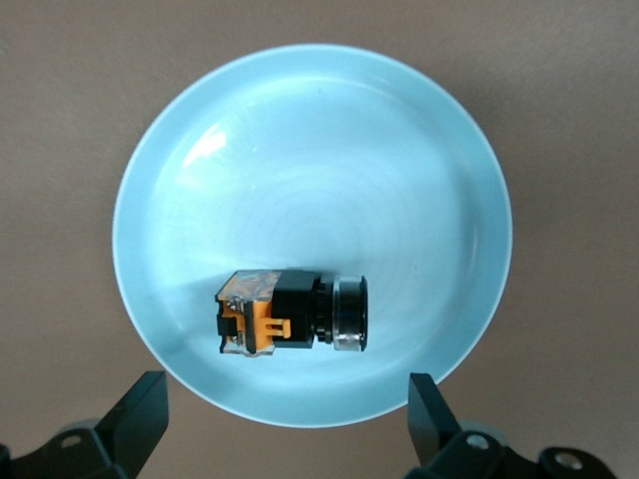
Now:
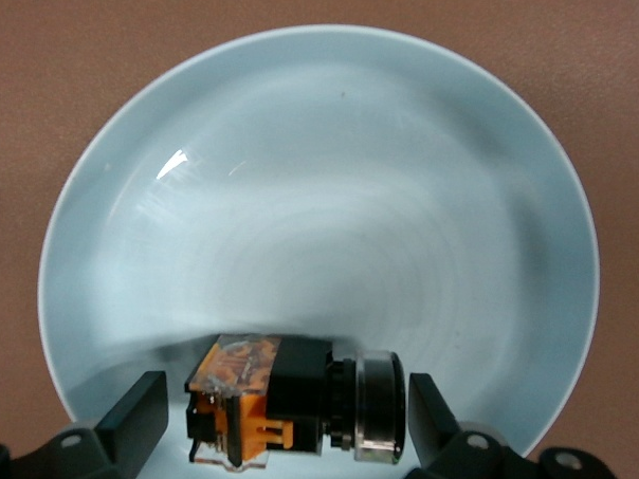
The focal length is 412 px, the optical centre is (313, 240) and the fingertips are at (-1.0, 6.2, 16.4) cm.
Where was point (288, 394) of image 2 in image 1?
[286, 301]
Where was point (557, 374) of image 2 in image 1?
[488, 296]
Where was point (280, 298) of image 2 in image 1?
[281, 243]
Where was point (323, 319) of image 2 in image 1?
[313, 258]
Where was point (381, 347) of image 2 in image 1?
[354, 274]
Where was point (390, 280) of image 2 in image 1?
[362, 228]
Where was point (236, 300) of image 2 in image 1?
[249, 245]
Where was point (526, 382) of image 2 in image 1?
[467, 303]
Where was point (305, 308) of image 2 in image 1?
[299, 249]
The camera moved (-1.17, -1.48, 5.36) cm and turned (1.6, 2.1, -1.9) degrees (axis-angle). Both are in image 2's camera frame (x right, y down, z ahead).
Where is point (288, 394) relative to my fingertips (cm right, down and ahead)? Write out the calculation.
In image 1: (286, 301)
Lens distortion: small
Corrected for the turn = (286, 301) rotated by (-1.6, -2.1, 1.9) degrees = (268, 312)
Parallax in y = 312 - 394 = -82 px
Pixels from centre = 312 - 240 = 72 px
Depth = (focal length × move down - pixels from centre × move ahead) / parallax = (412 × (-1.48) - 72 × 5.36) / (-82) = (-609.76 - 385.92) / (-82) = -995.68 / (-82) = 12.1 cm
Right of the camera = (x - centre x) × depth / focal length = (288 - 313) × 12.1 / 412 = -0.7 cm
Down from the camera = (y - centre y) × depth / focal length = (394 - 240) × 12.1 / 412 = 4.5 cm
From the fingertips = (right, down, depth) - fingertips = (-0.7, 4.5, 12.1) - (-1.0, 6.2, 16.4) = (0.3, -1.7, -4.3) cm
Between the fingers? no
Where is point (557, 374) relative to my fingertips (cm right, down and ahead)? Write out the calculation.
In image 1: (488, 296)
Lens distortion: small
Corrected for the turn = (488, 296) rotated by (-1.6, -2.1, 1.9) degrees = (469, 312)
Parallax in x = 469 - 557 = -88 px
Pixels from centre = 469 - 313 = 156 px
Depth = (focal length × move right - pixels from centre × move ahead) / parallax = (412 × (-1.17) - 156 × 5.36) / (-88) = (-482.04 - 836.16) / (-88) = -1318.2 / (-88) = 15.0 cm
Right of the camera ≈ 9.0 cm
Down from the camera ≈ 5.0 cm
From the fingertips = (right, down, depth) - fingertips = (9.0, 5.0, 15.0) - (-1.0, 6.2, 16.4) = (10.0, -1.2, -1.4) cm
Between the fingers? no
